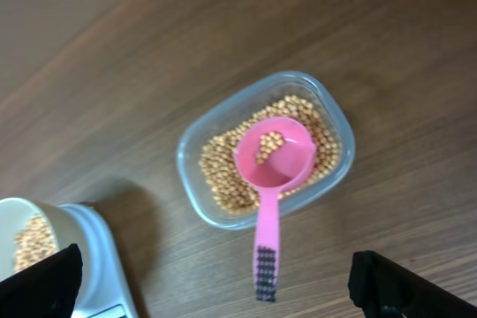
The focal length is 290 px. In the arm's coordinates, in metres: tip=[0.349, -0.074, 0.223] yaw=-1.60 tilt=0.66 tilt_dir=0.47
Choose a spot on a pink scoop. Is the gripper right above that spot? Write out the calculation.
Pink scoop: at (277, 176)
Going straight down, the gripper lands at: (296, 219)
Offset right in the picture ≈ -0.012 m
Offset up in the picture ≈ 0.045 m
Picture right, in the arm's axes = (cos(yaw), sin(yaw)) = (cos(-1.60), sin(-1.60)) = (-0.029, -1.000)
Picture up, in the arm's axes = (-sin(yaw), cos(yaw)) = (1.000, -0.029)
Move = offset right × picture right + offset up × picture up = -0.012 × (-0.029, -1.000) + 0.045 × (1.000, -0.029) = (0.045, 0.011) m
Target = tip + move = (0.349, -0.074) + (0.045, 0.011) = (0.394, -0.063) m
Distance to move = √(0.045² + 0.011²) = 0.046 m
Lined up (within 0.02 m)? 0.046 ≥ 0.02, so no
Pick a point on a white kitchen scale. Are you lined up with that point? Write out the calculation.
White kitchen scale: at (106, 303)
Going straight down, the gripper lands at: (296, 219)
Offset right in the picture ≈ -0.239 m
Offset up in the picture ≈ -0.114 m
Picture right, in the arm's axes = (cos(yaw), sin(yaw)) = (cos(-1.60), sin(-1.60)) = (-0.029, -1.000)
Picture up, in the arm's axes = (-sin(yaw), cos(yaw)) = (1.000, -0.029)
Move = offset right × picture right + offset up × picture up = -0.239 × (-0.029, -1.000) + (-0.114) × (1.000, -0.029) = (-0.107, 0.242) m
Target = tip + move = (0.349, -0.074) + (-0.107, 0.242) = (0.242, 0.168) m
Distance to move = √((-0.107)² + 0.242²) = 0.265 m
Lined up (within 0.02 m)? 0.265 ≥ 0.02, so no
